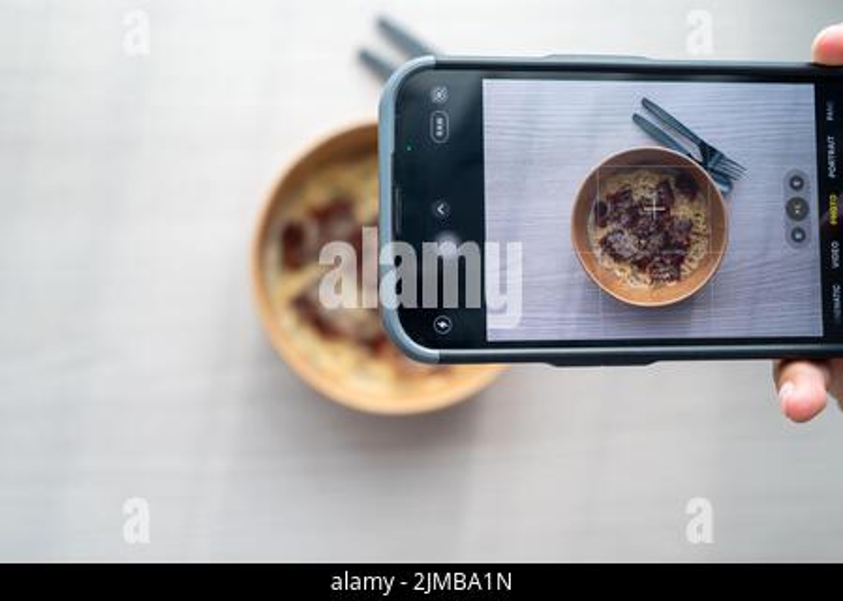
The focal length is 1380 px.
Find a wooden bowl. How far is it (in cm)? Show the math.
Position in the image: (323, 354)
Edge pixels: (282, 177), (395, 414)
Span in pixels = √((395 - 282)² + (414 - 177)²) = 263 px
True span ≈ 16.5 cm
Distance from the camera = focal length · true span / span in pixels = 1380 · 16.5 / 263 = 86.6 cm
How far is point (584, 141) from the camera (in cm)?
71.6
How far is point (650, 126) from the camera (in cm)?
71.6
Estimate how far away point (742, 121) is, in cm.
72.1
